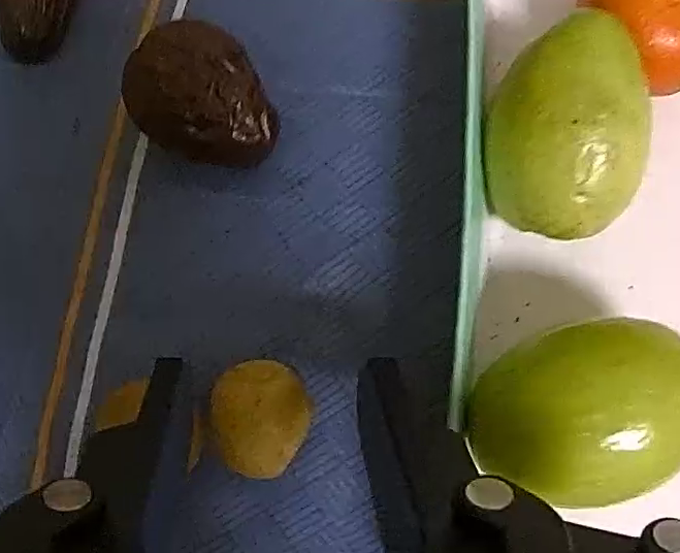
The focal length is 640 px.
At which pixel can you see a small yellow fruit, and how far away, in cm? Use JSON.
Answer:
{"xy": [260, 417], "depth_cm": 13.2}

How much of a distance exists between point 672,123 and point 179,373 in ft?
0.463

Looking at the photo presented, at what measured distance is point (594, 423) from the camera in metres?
0.108

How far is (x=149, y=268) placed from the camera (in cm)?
16.3

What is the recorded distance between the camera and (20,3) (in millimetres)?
170

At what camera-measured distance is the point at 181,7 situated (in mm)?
183

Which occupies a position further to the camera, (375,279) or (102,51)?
(102,51)

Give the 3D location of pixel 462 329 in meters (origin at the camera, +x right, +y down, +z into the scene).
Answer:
(0.024, 0.010, 0.121)

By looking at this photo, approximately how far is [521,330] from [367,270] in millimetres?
41

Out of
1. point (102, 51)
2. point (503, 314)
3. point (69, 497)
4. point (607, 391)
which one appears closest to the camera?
point (69, 497)

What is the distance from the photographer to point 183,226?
16.5 cm

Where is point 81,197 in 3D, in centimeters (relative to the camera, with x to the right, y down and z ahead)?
(-7.4, -2.2, 17.1)

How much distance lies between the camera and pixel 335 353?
0.153 metres

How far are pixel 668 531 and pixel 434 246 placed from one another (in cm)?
9.6

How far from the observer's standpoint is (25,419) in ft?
0.512

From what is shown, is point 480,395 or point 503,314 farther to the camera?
point 503,314

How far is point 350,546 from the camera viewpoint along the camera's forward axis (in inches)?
5.51

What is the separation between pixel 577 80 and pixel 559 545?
0.092 m
